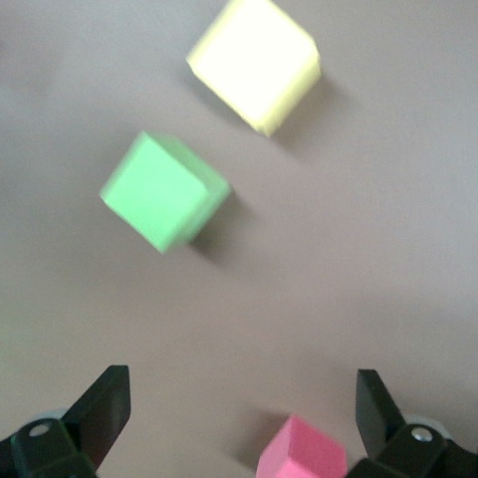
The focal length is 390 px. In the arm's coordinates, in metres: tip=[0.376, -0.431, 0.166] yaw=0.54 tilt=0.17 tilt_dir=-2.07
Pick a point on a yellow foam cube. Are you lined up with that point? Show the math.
Yellow foam cube: at (255, 57)
Going straight down, the gripper lands at: (286, 280)
Error right in the picture ≈ -0.011 m
Error up in the picture ≈ 0.165 m
Picture right, in the arm's axes = (cos(yaw), sin(yaw)) = (cos(0.54), sin(0.54)) = (0.858, 0.514)
Picture up, in the arm's axes = (-sin(yaw), cos(yaw)) = (-0.514, 0.858)
Move = error right * picture right + error up * picture up = -0.011 * (0.858, 0.514) + 0.165 * (-0.514, 0.858) = (-0.094, 0.136) m
New position = tip + move = (0.376, -0.431) + (-0.094, 0.136) = (0.282, -0.295) m
Length of the move = sqrt((-0.094)^2 + 0.136^2) = 0.165 m
Lined up (within 0.02 m)? 0.165 >= 0.02, so no
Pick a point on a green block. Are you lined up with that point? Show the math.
Green block: at (161, 189)
Going straight down, the gripper lands at: (286, 280)
Error right in the picture ≈ -0.082 m
Error up in the picture ≈ 0.082 m
Picture right, in the arm's axes = (cos(yaw), sin(yaw)) = (cos(0.54), sin(0.54)) = (0.858, 0.514)
Picture up, in the arm's axes = (-sin(yaw), cos(yaw)) = (-0.514, 0.858)
Move = error right * picture right + error up * picture up = -0.082 * (0.858, 0.514) + 0.082 * (-0.514, 0.858) = (-0.113, 0.028) m
New position = tip + move = (0.376, -0.431) + (-0.113, 0.028) = (0.263, -0.403) m
Length of the move = sqrt((-0.113)^2 + 0.028^2) = 0.116 m
Lined up (within 0.02 m)? 0.116 >= 0.02, so no
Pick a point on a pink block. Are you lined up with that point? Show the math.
Pink block: at (301, 452)
Going straight down, the gripper lands at: (286, 280)
Error right in the picture ≈ 0.015 m
Error up in the picture ≈ -0.141 m
Picture right, in the arm's axes = (cos(yaw), sin(yaw)) = (cos(0.54), sin(0.54)) = (0.858, 0.514)
Picture up, in the arm's axes = (-sin(yaw), cos(yaw)) = (-0.514, 0.858)
Move = error right * picture right + error up * picture up = 0.015 * (0.858, 0.514) + (-0.141) * (-0.514, 0.858) = (0.085, -0.113) m
New position = tip + move = (0.376, -0.431) + (0.085, -0.113) = (0.461, -0.544) m
Length of the move = sqrt(0.085^2 + (-0.113)^2) = 0.141 m
Lined up (within 0.02 m)? 0.141 >= 0.02, so no
